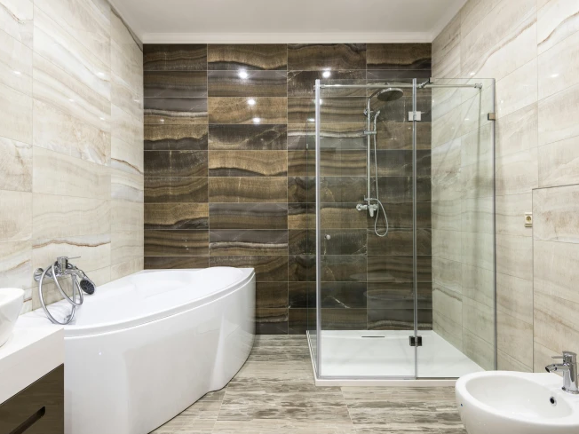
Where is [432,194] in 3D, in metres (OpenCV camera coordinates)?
(0.94, -0.15, 2.43)

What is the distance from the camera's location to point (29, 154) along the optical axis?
188 centimetres

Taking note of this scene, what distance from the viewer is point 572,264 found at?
1700mm

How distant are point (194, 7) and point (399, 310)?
8.92ft

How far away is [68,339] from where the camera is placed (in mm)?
1563

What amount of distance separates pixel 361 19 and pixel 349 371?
2741mm

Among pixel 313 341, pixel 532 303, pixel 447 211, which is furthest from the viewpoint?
pixel 313 341

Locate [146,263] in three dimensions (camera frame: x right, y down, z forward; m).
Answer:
(-1.30, 0.42, 3.37)

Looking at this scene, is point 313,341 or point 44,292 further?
point 313,341

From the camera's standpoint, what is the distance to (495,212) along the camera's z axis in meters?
2.35

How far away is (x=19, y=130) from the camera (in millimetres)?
1807

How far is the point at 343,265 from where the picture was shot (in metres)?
2.48

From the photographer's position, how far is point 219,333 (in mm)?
2339

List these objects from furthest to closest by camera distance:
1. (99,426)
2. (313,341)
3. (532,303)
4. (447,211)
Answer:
(313,341)
(447,211)
(532,303)
(99,426)

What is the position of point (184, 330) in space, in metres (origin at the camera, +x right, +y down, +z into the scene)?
(-0.57, 0.62, 2.01)

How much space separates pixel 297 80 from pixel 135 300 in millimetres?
2284

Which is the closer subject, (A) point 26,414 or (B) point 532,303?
(A) point 26,414

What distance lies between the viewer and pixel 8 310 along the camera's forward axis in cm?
105

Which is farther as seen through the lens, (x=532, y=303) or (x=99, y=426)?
(x=532, y=303)

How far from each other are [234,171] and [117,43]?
135 cm

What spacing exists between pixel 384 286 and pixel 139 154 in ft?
7.65

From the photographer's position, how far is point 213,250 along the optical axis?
3369mm

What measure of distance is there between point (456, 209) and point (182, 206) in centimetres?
227
